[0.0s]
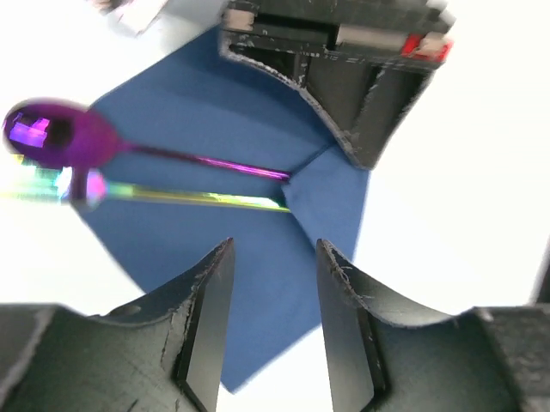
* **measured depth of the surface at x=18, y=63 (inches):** 7.2
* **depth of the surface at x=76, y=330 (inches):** 1.6
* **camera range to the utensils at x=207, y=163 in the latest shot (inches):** 8.2
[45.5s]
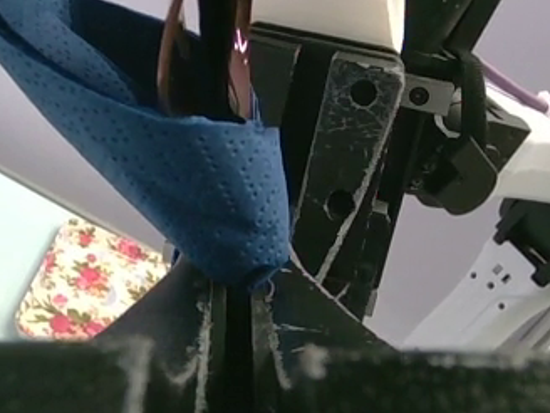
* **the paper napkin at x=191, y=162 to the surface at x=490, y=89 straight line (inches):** 12.8
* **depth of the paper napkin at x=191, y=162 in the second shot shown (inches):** 3.9
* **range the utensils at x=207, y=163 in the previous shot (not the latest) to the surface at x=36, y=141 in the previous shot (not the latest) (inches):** 3.5
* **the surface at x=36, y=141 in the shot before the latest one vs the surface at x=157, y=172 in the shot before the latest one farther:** surface at x=157, y=172 in the shot before the latest one
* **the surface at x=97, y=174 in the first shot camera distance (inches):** 7.7
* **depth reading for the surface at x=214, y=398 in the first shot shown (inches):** 4.2
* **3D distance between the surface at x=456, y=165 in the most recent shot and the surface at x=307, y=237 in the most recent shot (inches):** 6.2
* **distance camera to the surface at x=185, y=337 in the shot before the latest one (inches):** 2.9
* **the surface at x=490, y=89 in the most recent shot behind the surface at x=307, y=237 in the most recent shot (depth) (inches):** 7.4
